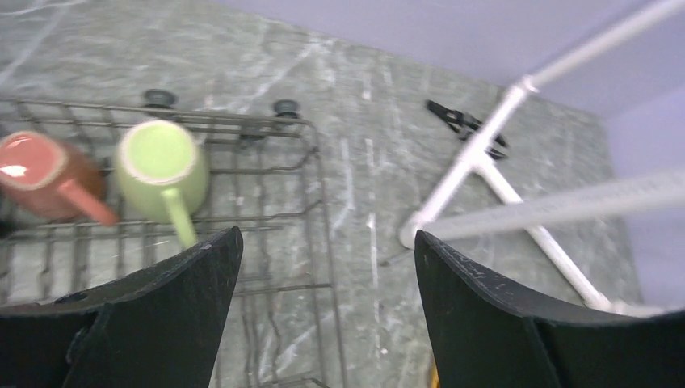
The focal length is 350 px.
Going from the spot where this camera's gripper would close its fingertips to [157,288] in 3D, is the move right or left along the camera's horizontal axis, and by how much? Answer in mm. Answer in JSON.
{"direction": "left", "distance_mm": 38}

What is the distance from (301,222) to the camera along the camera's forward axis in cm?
43.4

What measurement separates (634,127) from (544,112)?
0.224m

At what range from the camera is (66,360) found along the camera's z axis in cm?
5.7

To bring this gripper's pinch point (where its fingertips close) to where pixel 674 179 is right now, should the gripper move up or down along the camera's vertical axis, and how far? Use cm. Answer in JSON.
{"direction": "up", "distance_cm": 2.8}

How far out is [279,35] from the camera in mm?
491

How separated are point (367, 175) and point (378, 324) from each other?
199mm

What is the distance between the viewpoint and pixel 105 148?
36.6 centimetres

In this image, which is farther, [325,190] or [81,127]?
[325,190]

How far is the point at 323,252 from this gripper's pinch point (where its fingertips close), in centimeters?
29.2

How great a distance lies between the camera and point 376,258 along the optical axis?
46.4 centimetres

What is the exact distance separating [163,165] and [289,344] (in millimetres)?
237

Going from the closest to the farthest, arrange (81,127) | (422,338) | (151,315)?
(151,315)
(81,127)
(422,338)

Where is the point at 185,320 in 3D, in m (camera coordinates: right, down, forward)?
(-0.043, 0.035, 0.096)

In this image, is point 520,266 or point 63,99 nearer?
point 63,99

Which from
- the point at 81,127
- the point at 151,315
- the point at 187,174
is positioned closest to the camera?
the point at 151,315

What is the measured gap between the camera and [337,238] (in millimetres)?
448

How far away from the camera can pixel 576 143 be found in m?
0.720

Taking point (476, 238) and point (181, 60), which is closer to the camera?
point (181, 60)

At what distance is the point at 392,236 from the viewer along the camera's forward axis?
1.582 ft

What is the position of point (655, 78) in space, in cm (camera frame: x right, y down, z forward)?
(59.0, -22.1, 64.8)

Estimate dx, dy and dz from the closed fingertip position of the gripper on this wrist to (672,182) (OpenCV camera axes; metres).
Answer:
(0.208, -0.026, 0.061)

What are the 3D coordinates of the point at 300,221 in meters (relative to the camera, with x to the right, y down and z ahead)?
(-0.051, 0.032, 0.434)

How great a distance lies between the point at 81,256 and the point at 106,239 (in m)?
0.025

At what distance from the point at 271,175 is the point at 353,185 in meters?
0.113

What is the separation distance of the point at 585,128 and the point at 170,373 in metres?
0.895

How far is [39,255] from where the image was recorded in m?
0.321
